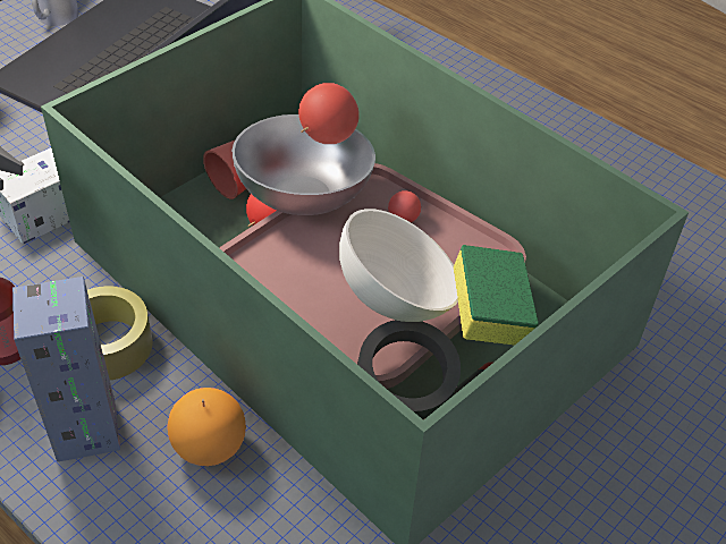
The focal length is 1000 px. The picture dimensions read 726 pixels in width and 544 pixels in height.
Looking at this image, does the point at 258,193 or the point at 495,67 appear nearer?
the point at 258,193

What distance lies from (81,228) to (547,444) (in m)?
0.62

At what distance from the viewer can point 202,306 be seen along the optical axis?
107.4 cm

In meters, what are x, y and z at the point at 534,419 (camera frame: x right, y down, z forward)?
(0.183, 0.157, 1.067)

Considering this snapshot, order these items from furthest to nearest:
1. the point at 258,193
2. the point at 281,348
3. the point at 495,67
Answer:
the point at 495,67, the point at 258,193, the point at 281,348

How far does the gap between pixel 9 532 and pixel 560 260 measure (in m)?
1.21

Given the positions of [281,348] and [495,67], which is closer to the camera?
[281,348]

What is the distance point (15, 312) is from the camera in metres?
0.93

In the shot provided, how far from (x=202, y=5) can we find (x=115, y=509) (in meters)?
0.93

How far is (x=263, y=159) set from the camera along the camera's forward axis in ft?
4.07

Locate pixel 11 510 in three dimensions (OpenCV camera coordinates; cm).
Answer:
(-36.4, 24.7, 102.5)

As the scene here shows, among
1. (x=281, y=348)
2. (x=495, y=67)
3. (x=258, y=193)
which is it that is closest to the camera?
(x=281, y=348)

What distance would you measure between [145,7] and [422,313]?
36.17 inches

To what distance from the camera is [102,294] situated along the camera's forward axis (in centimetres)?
116.7

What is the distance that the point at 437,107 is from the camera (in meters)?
1.24

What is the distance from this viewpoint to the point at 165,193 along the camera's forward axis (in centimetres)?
135.1

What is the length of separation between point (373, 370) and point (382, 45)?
1.452 ft

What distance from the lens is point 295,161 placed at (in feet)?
4.13

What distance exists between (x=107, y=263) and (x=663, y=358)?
26.97 inches

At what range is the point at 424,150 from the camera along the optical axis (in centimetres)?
130.3

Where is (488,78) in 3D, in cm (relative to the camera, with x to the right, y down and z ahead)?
(19.5, -30.1, 156.0)

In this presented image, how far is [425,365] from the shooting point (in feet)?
3.84
